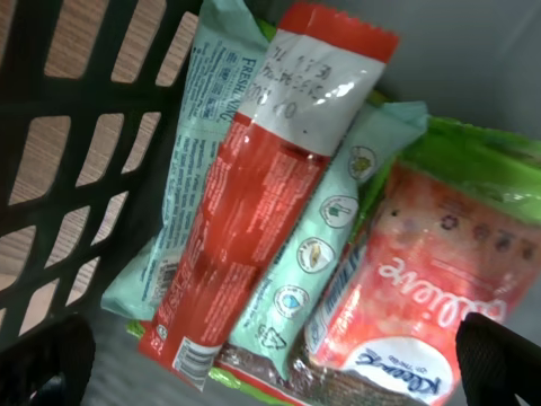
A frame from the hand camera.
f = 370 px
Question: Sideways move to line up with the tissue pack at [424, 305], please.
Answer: It comes to 4.9 cm to the right.

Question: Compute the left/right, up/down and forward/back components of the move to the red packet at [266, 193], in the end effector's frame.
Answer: It's 0.3 cm to the left, 2.1 cm up and 4.2 cm forward.

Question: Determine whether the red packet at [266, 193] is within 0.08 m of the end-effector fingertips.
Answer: Yes

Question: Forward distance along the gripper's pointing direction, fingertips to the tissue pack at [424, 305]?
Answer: It's 2.3 cm.

